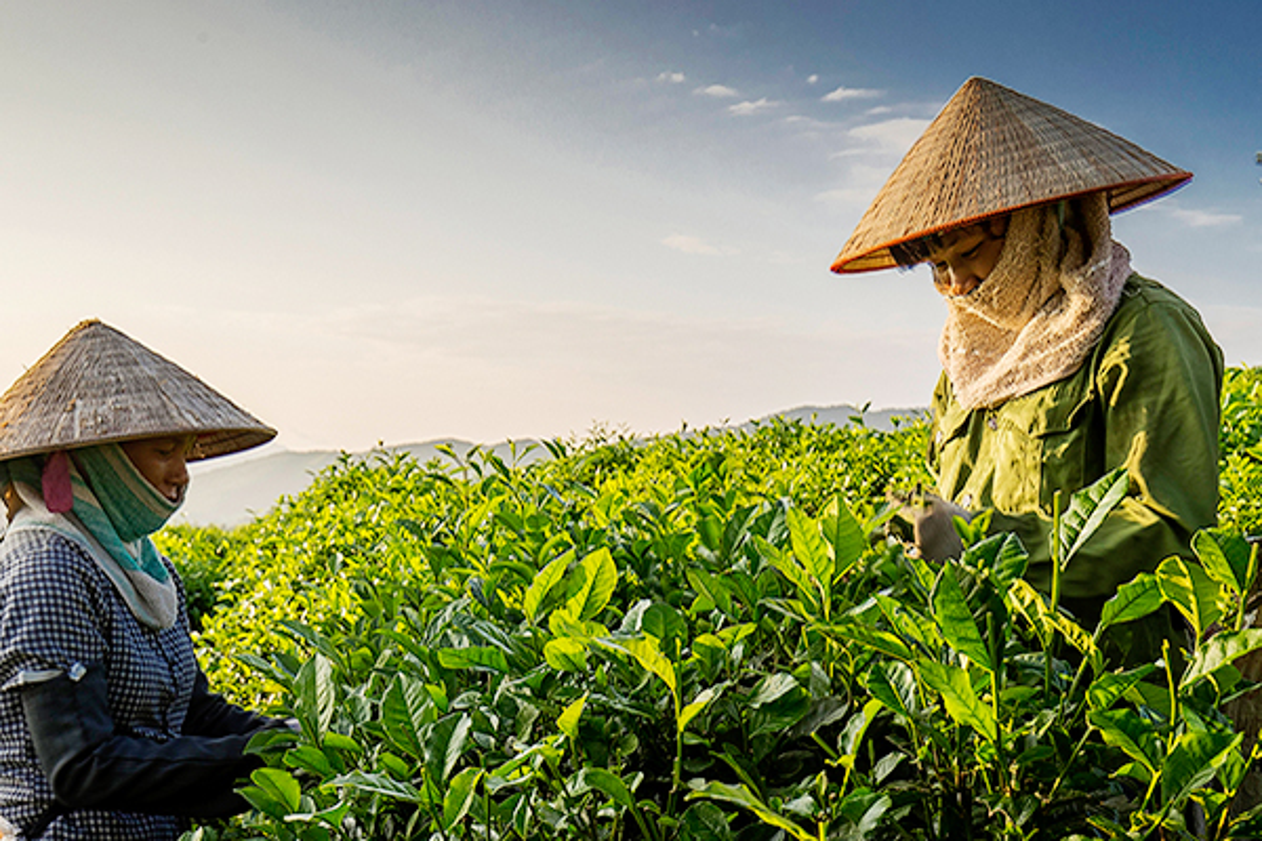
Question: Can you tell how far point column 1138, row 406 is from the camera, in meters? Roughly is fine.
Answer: 1.4 m

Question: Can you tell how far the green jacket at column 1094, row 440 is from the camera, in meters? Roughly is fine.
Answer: 1.5 m

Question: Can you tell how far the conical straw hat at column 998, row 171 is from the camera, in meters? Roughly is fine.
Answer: 1.5 m

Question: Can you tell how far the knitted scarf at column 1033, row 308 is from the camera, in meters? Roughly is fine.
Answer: 1.6 m

